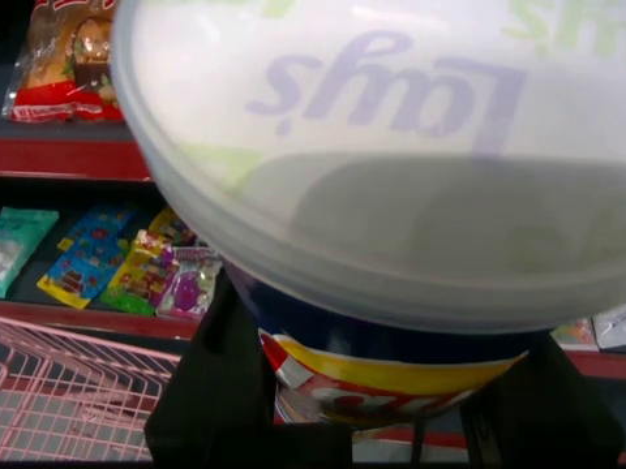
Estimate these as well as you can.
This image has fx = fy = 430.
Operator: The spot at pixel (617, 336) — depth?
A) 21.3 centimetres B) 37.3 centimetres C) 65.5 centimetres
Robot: C)
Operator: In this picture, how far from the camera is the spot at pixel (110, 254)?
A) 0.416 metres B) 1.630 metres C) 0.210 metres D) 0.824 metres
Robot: D)
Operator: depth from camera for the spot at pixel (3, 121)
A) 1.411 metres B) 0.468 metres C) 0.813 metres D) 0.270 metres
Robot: B)
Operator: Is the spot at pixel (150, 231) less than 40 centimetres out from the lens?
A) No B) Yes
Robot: A)
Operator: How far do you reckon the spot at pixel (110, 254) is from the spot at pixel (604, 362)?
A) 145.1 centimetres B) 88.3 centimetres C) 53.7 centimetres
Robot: B)
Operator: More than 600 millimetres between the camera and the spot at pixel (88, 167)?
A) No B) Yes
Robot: A)
